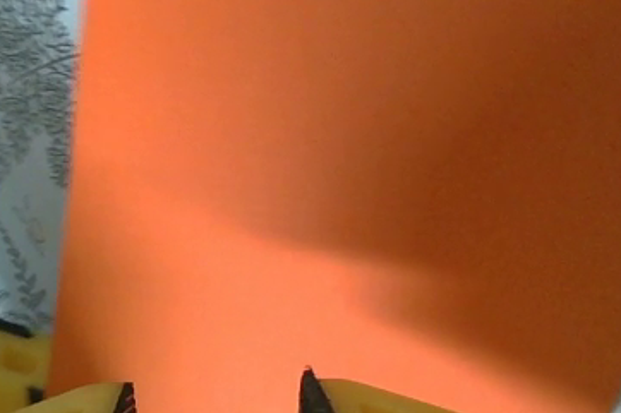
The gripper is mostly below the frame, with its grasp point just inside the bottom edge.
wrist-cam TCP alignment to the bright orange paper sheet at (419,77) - 3.0 centimeters right; 4.0 centimeters up
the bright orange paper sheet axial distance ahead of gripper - 2.6 centimeters
